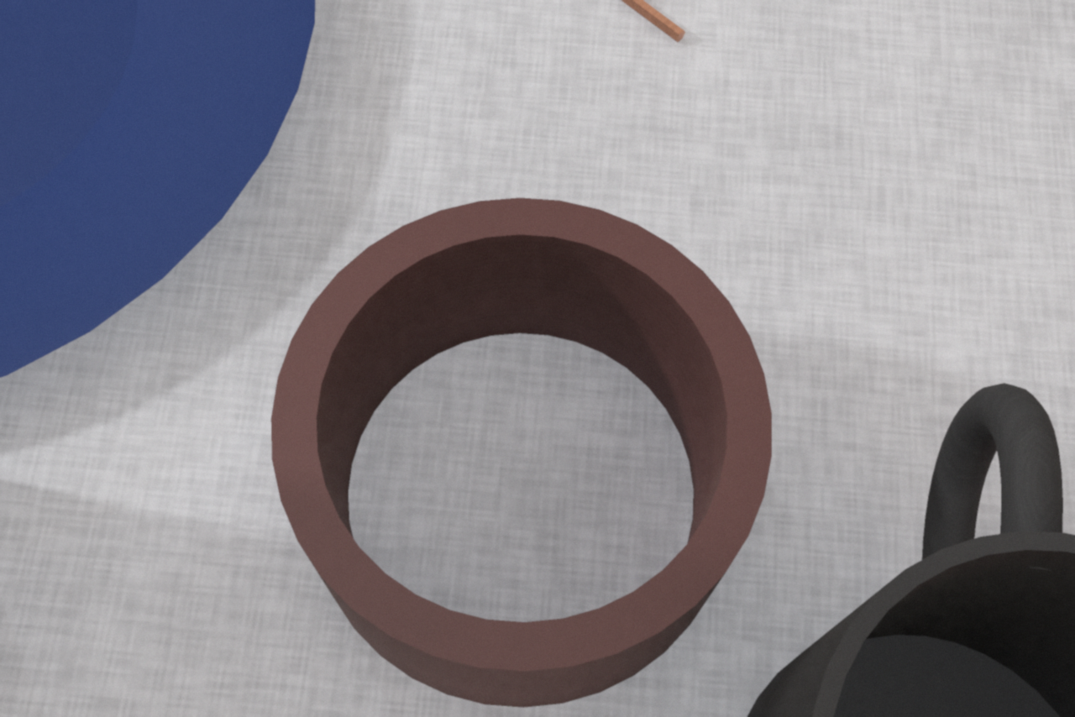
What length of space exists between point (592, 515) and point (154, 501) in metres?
0.096

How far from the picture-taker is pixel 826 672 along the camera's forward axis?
187 millimetres

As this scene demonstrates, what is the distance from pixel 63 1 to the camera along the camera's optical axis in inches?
12.60

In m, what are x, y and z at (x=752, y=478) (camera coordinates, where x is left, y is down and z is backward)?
(-0.039, 0.022, -0.228)

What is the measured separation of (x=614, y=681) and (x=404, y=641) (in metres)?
0.056

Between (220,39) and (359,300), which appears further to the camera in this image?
(220,39)

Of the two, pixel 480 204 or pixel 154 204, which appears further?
pixel 154 204

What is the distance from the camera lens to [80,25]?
12.49 inches

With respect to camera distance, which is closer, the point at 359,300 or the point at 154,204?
the point at 359,300

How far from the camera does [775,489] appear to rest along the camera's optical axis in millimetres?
277

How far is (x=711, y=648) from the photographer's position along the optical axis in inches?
10.36

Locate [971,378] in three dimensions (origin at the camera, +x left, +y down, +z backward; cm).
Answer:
(-10.0, 0.5, -28.8)

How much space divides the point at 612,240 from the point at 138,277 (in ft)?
0.356

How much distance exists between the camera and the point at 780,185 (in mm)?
307

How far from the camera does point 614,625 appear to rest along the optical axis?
0.712ft

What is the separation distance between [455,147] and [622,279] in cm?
7.8

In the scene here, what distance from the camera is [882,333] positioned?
0.958 feet
